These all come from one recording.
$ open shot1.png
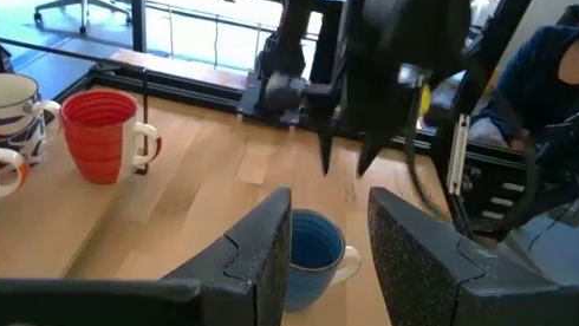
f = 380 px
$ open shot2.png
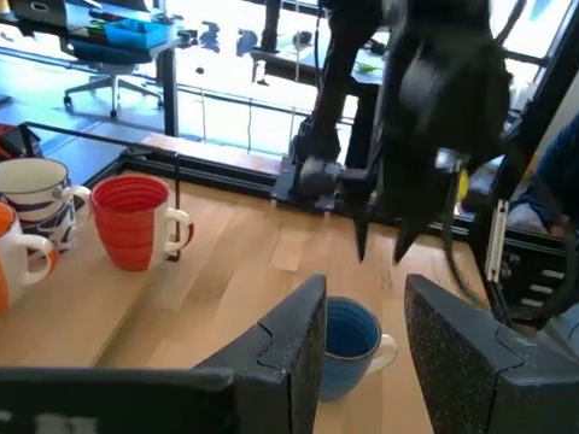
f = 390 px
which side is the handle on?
Left
